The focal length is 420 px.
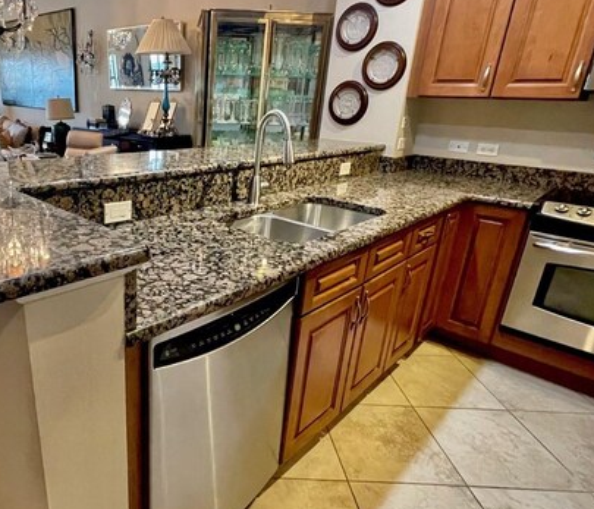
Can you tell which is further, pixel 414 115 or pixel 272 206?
pixel 414 115

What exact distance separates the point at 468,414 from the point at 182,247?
1.66m

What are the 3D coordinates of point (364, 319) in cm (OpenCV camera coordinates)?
(26, 26, 175)

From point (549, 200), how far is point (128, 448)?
229 cm

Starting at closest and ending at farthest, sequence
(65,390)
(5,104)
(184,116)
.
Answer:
(65,390)
(184,116)
(5,104)

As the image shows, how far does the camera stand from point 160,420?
3.08ft

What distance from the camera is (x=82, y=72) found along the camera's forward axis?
5.33 metres

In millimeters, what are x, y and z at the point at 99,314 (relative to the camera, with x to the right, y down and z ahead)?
(-354, 106, 713)

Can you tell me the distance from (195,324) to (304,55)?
2.83 metres

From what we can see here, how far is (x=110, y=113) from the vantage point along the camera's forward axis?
485 centimetres

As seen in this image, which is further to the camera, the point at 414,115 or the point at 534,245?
the point at 414,115

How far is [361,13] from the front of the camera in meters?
2.65

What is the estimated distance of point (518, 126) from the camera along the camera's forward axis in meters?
2.72

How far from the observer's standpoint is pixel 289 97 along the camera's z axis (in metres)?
3.41

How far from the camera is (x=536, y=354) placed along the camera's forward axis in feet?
7.96

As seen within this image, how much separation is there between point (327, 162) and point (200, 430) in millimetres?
1678

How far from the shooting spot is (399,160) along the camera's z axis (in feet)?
9.50

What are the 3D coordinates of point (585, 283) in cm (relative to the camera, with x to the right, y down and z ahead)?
(138, 14, 222)

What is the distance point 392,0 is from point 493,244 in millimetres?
1511

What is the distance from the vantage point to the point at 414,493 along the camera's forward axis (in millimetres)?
1659

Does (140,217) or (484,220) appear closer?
(140,217)

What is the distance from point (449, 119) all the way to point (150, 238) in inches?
92.0

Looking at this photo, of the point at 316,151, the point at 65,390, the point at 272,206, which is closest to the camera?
the point at 65,390
